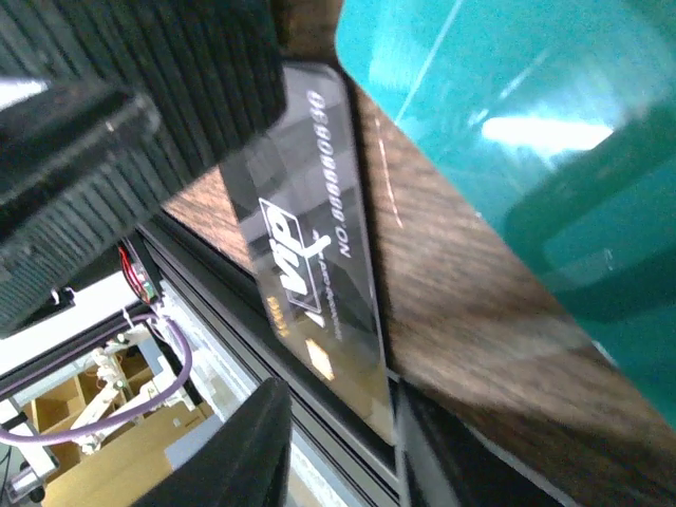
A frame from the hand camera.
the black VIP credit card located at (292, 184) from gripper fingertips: 5.2 centimeters
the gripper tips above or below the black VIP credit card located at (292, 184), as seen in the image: below
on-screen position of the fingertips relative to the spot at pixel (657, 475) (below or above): above
